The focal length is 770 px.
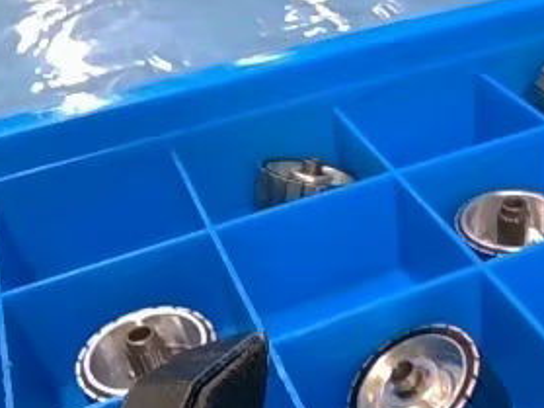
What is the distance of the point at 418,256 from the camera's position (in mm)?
217

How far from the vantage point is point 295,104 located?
9.92 inches

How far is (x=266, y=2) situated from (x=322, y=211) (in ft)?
0.890

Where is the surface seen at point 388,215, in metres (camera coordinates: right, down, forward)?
(0.034, 0.003, 0.223)

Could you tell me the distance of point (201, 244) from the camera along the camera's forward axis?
0.209 meters

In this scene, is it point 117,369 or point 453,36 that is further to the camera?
point 453,36

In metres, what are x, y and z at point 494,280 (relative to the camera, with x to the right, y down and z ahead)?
(0.054, 0.018, 0.181)

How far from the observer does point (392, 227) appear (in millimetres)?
224

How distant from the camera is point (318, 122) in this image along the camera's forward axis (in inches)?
10.09

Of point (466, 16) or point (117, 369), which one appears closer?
point (117, 369)

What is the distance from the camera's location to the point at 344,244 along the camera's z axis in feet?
0.727

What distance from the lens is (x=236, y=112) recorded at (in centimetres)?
24.6

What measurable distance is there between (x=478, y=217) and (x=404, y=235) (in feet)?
0.073

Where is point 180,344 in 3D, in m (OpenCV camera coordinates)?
(-0.022, 0.034, 0.190)

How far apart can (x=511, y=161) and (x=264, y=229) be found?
80 mm

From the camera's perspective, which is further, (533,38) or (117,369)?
(533,38)

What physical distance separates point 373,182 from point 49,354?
0.319 feet

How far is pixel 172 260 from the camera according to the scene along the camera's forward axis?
0.207m

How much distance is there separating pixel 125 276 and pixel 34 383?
0.112ft

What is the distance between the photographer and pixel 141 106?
9.43 inches

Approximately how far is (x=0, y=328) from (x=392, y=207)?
0.107m
